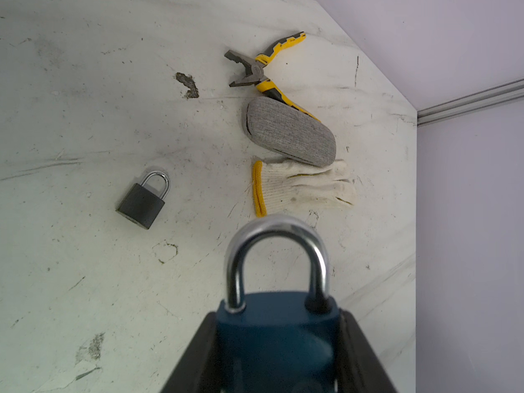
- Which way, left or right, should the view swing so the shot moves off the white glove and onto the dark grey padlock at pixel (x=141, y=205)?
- left
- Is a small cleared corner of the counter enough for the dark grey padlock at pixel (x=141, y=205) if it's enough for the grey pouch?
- yes
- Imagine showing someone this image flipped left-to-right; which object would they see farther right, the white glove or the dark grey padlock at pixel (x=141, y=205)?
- the dark grey padlock
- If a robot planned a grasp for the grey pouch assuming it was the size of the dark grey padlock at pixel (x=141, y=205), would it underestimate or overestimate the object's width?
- underestimate
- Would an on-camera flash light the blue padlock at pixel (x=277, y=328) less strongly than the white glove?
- no
